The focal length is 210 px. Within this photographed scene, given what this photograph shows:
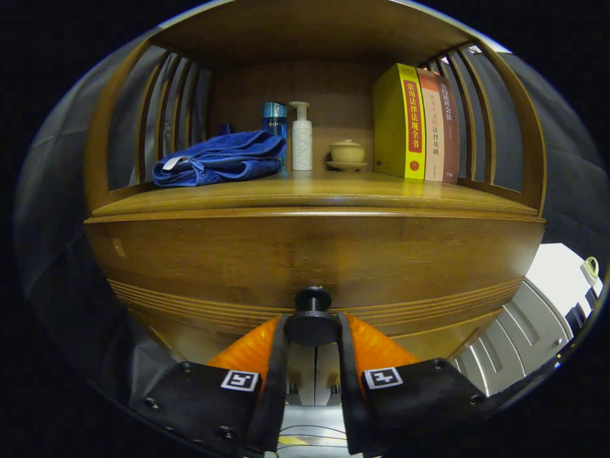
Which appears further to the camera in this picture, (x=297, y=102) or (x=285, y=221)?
(x=297, y=102)

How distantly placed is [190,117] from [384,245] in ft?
1.825

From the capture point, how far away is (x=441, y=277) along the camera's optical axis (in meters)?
0.139

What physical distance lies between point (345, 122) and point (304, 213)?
1.588 feet

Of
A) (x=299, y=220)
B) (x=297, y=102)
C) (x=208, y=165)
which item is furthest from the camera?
(x=297, y=102)

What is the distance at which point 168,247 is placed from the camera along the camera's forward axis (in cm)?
13.9

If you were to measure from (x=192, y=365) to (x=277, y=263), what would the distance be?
0.302ft

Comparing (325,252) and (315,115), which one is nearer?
(325,252)

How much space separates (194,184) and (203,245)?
14.3cm

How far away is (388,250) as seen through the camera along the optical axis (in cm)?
13.2

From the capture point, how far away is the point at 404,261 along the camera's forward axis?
13.4 centimetres

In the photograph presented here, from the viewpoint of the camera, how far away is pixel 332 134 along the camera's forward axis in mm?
493

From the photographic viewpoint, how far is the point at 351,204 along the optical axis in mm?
127

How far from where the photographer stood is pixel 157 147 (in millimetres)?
293

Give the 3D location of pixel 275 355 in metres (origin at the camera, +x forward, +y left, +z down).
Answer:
(0.084, 0.015, 0.070)

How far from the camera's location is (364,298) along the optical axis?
0.146 meters

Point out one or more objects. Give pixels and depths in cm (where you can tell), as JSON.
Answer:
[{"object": "wooden countertop", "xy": [314, 191]}, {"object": "blue towel", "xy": [222, 158], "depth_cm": 23.8}]

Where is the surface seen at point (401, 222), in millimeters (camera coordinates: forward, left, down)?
(125, -62, -5)
